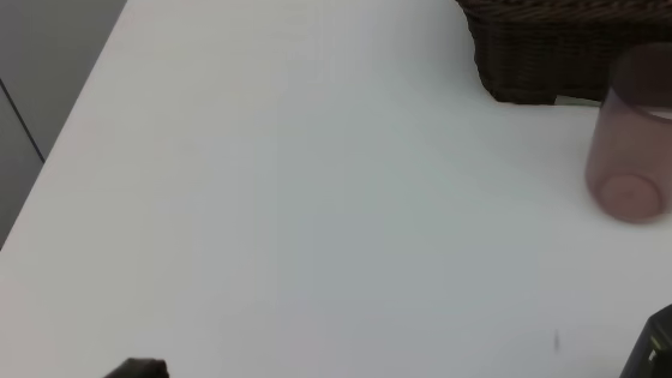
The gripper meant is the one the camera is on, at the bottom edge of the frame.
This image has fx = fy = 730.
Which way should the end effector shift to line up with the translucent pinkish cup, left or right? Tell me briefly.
Right!
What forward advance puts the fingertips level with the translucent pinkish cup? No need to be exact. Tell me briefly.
296 mm along the approach axis.
